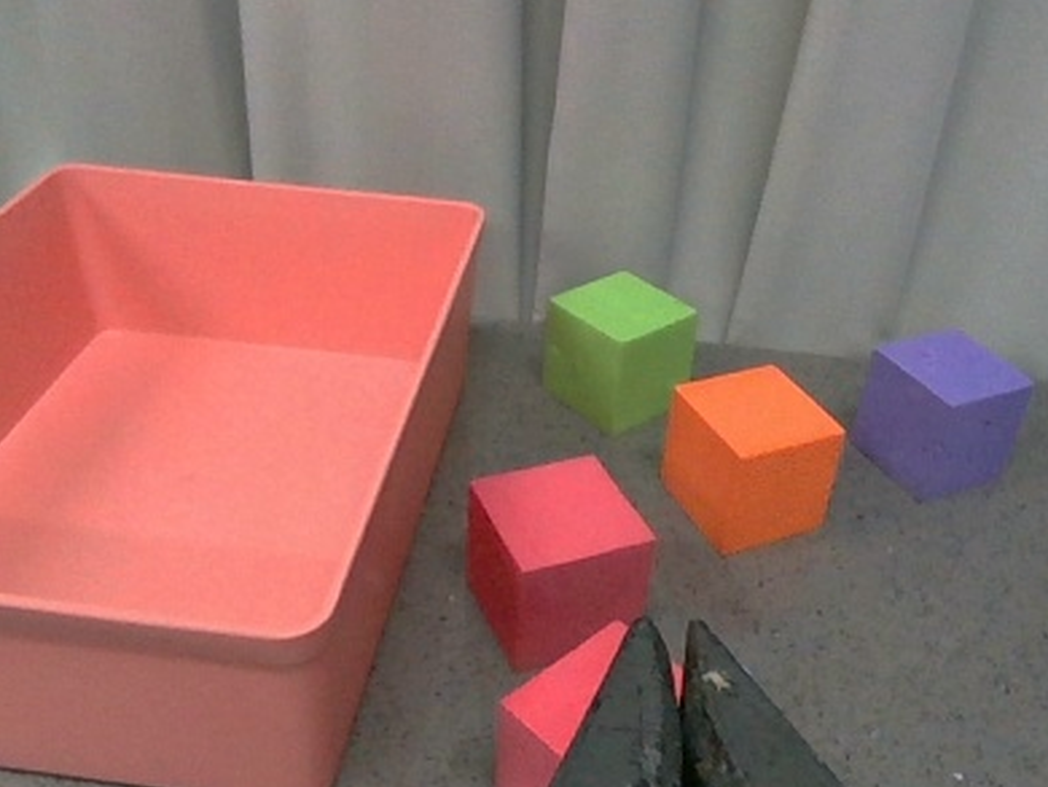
If an object sitting exactly at the photo's centre swapped places with the salmon bin seen at 76,517, which way would the salmon bin seen at 76,517 move, left or right? Right
Looking at a transparency of this image from the side where it reads correctly, is the salmon bin seen at 76,517 to the right or left? Left
